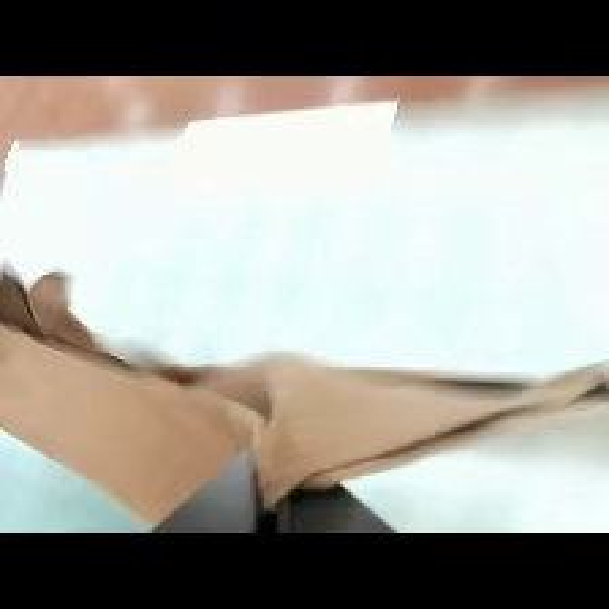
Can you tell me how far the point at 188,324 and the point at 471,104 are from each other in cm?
35.3

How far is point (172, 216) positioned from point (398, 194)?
0.279 metres

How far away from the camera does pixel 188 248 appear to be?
704mm

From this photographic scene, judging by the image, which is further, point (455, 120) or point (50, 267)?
point (50, 267)

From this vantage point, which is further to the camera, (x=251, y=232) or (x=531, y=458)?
(x=251, y=232)

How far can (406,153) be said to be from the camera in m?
0.590

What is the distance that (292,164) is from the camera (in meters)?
0.661

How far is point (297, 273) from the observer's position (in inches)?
24.44

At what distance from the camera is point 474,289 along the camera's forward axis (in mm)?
527

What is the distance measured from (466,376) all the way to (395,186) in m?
0.195

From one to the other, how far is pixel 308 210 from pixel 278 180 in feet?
0.191

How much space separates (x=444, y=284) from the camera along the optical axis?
1.775 ft

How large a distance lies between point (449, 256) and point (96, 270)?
435mm

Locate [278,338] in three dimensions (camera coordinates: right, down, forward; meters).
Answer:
(0.014, 0.000, 0.612)

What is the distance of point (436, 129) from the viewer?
23.35 inches

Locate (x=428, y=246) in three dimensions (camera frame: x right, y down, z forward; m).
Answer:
(0.146, -0.083, 0.557)

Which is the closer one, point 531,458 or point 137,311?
point 531,458

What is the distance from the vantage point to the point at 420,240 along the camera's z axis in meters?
0.562

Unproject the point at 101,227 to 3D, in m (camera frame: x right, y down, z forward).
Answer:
(-0.207, -0.142, 0.795)

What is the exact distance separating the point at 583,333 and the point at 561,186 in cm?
12.4

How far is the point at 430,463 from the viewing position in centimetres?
51.3
